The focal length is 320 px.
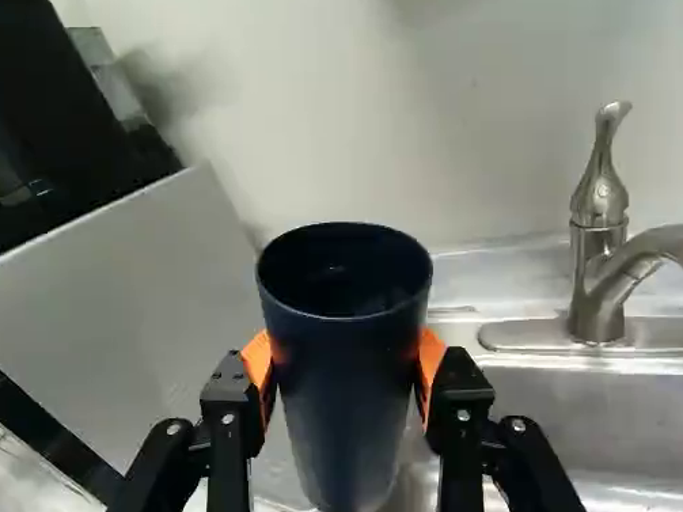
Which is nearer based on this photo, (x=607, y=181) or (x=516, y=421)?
(x=516, y=421)

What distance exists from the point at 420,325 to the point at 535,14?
394 millimetres

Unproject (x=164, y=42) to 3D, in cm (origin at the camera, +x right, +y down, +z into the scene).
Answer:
(-27.0, -32.5, 50.8)

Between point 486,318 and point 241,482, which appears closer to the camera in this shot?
point 241,482

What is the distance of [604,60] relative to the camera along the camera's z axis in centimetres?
34.3

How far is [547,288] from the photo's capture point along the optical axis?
457 mm

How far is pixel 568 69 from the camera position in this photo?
35.9cm

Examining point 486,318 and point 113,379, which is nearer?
point 113,379

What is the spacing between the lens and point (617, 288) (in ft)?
0.981

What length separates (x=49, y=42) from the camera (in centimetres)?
36.2

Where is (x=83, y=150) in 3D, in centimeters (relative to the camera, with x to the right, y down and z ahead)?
(-30.2, -12.3, 38.2)

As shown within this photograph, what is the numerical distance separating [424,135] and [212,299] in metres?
0.382

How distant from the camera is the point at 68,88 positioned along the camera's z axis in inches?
14.78

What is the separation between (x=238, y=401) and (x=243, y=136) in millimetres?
507

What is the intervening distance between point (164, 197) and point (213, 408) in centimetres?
39.0

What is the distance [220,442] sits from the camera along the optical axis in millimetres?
109

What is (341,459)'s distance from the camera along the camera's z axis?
14.7cm

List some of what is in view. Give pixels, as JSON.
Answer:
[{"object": "cup", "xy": [348, 427]}]
